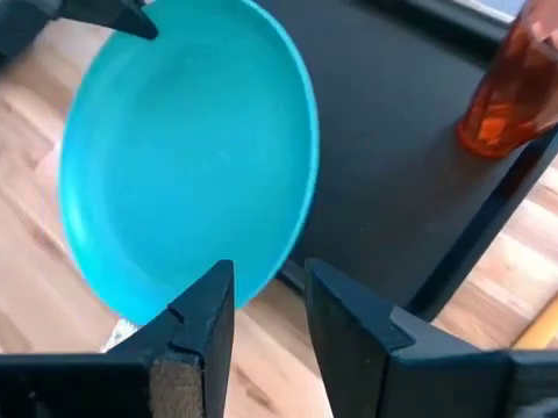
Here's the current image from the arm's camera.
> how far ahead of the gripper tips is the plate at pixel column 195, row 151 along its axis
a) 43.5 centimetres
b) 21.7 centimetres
b) 21.7 centimetres
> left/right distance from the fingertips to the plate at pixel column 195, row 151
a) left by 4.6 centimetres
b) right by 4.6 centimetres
a) left by 4.6 centimetres
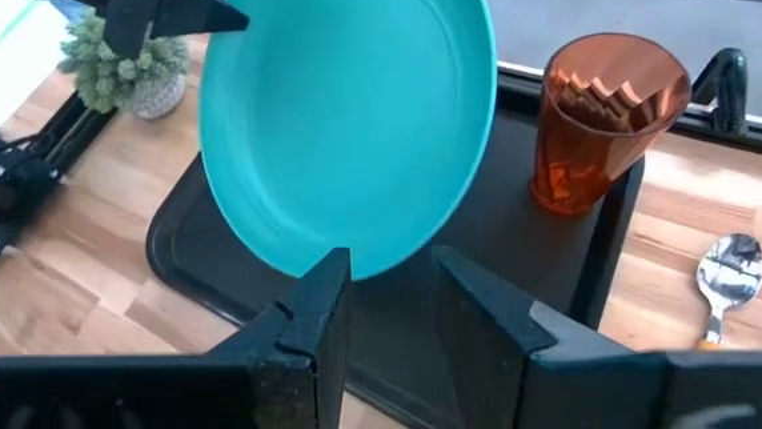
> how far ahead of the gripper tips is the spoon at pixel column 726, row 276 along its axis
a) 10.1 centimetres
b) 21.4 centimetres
b) 21.4 centimetres
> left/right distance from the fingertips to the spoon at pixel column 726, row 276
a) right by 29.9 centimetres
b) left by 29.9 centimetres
a) right by 29.9 centimetres
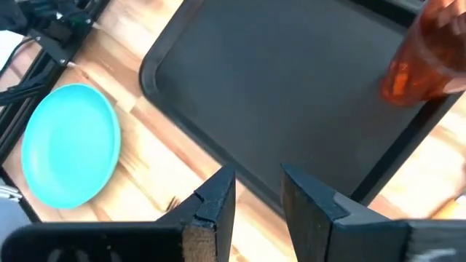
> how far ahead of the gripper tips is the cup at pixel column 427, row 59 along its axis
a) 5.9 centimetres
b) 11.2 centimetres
b) 11.2 centimetres
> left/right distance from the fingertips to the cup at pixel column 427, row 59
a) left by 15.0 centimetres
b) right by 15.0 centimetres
b) right by 15.0 centimetres
